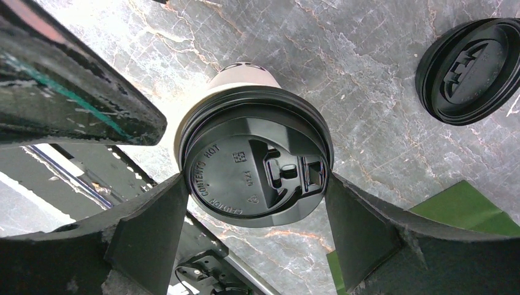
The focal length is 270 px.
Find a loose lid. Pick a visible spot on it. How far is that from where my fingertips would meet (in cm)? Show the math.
Where the fingertips would meet: pixel (255, 178), depth ≈ 15.0 cm
Loose lid: pixel (469, 70), depth ≈ 23.4 cm
Forward = object depth − fingertip depth = 23.4 − 15.0 = 8.4 cm
Right of the fingertips ≈ 19.0 cm
Down from the fingertips ≈ -8.6 cm
Straight-line distance = √(forward² + right² + down²) = √(8.4² + 19.0² + (-8.6)²) = 22.5 cm
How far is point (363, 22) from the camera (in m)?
0.23
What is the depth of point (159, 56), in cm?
23.5
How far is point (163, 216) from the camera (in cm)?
10.8
